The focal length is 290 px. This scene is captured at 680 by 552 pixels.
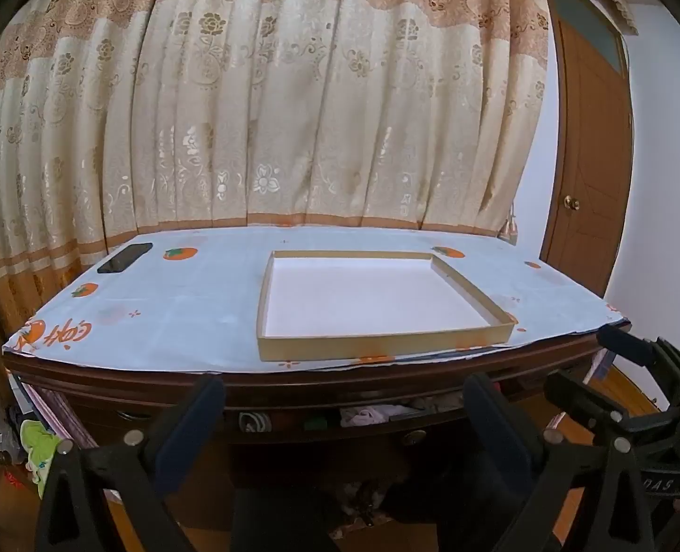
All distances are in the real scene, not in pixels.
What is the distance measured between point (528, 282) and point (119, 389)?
2.373 feet

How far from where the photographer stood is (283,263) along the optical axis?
1.638 ft

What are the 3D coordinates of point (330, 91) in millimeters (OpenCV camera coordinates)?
(-25, -475, 626)

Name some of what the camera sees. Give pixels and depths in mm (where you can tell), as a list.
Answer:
- shallow gold-edged box lid (379,343): 281 mm
- black phone (125,257): 501 mm
- brown door (586,208)
- dark wooden drawer (411,438)

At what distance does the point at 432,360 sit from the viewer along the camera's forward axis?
0.290 m

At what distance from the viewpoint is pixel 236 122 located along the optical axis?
0.617 m

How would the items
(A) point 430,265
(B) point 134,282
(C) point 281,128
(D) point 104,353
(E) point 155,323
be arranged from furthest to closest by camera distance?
(C) point 281,128, (A) point 430,265, (B) point 134,282, (E) point 155,323, (D) point 104,353

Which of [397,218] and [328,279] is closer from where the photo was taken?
[328,279]

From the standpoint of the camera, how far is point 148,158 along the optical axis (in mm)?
594

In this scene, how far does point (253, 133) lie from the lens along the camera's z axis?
0.650 meters

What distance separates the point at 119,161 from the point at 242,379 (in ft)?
2.390

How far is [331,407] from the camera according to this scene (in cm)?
28.3

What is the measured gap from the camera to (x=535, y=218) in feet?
3.179

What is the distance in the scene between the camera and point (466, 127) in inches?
27.79

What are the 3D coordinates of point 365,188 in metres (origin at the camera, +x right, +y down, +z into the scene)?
(0.071, -0.245, 0.781)

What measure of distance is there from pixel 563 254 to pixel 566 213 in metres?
0.205

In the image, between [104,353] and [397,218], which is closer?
[104,353]

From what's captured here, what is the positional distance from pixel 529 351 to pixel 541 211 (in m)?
0.950
